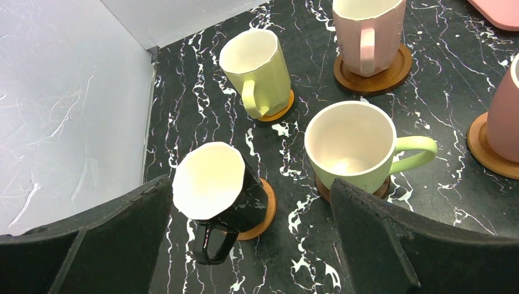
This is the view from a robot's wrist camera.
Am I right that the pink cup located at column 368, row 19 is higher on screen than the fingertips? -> yes
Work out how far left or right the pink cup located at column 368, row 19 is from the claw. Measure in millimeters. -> right: 130 millimeters
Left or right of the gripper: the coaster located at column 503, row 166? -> right
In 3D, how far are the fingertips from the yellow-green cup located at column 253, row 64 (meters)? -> approx. 0.245 meters
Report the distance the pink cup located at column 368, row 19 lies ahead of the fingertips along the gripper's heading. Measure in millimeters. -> approx. 217 millimeters
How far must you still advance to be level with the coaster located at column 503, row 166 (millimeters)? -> approx. 80 millimeters
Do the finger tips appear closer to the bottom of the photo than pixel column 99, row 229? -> no
